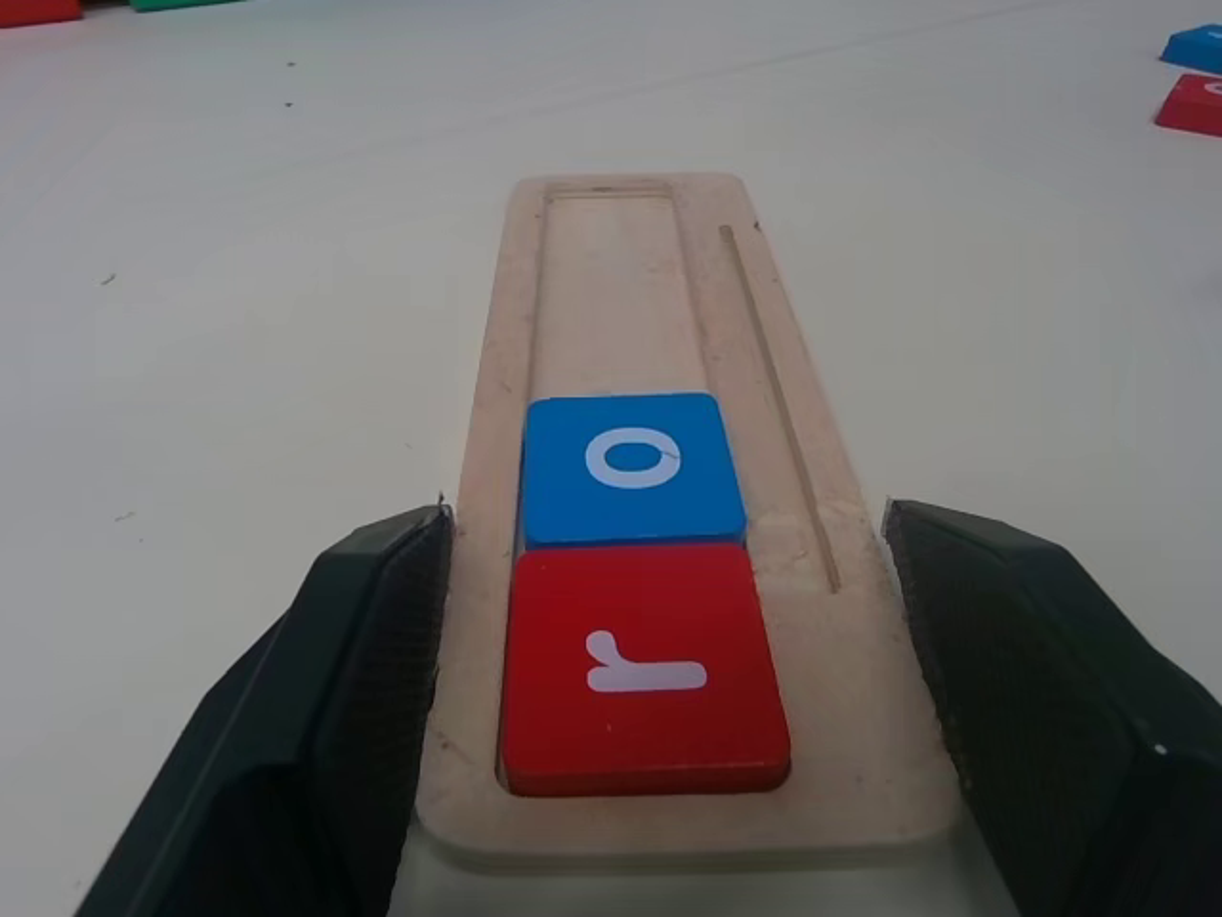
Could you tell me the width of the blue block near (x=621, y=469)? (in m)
Best guess: 0.031 m.
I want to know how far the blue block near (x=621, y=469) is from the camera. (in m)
Maybe 0.113 m.
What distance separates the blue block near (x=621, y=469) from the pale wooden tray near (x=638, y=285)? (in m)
0.067 m
